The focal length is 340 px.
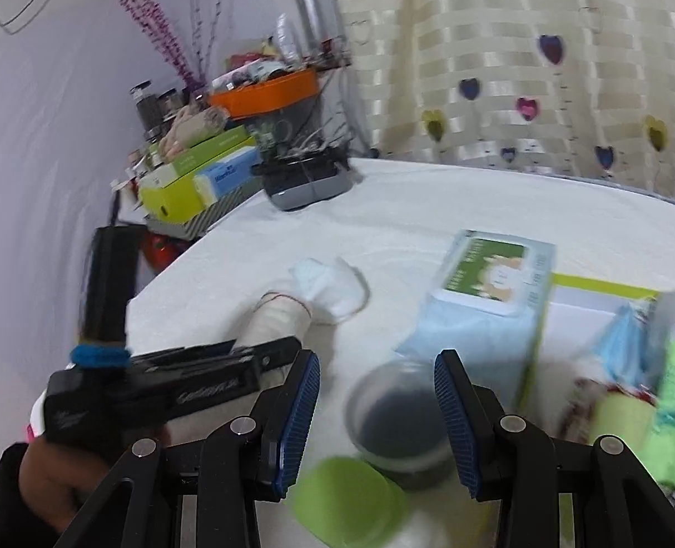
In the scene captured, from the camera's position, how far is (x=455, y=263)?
9.83 inches

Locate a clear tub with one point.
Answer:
(398,418)

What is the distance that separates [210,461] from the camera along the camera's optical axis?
6.6 cm

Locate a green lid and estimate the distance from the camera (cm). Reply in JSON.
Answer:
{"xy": [348, 507], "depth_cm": 13.8}

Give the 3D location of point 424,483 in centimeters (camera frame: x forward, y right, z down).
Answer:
(18.6, 5.3, 13.6)

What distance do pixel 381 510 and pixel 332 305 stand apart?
0.626 feet

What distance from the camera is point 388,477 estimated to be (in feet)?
0.524

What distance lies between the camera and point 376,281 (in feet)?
1.178

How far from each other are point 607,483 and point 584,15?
0.653 meters

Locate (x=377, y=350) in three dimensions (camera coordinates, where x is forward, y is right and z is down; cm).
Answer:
(28.8, 3.3, 6.6)

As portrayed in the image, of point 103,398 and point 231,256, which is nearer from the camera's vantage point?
point 103,398

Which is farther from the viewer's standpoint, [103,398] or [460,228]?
[460,228]

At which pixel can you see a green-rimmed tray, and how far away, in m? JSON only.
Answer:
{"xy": [626, 290], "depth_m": 0.212}

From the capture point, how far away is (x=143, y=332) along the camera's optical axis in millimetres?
397

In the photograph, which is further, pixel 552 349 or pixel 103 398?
pixel 552 349

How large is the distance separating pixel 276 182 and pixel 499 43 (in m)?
0.493

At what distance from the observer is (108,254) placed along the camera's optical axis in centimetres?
14.5

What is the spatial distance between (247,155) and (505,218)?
511 millimetres

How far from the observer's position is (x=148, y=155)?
88.0 centimetres

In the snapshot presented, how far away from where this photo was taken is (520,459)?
0.059 m
